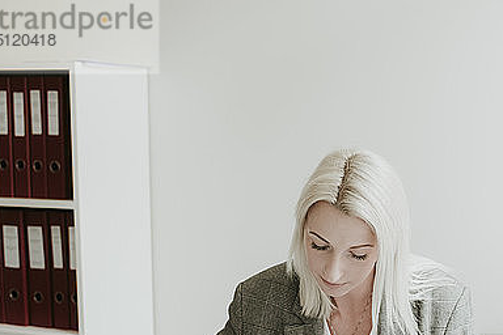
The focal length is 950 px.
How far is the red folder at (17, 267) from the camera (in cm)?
313.7
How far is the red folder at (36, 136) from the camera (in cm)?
303.9
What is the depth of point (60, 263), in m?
3.08
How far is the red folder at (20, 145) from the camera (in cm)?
306.6
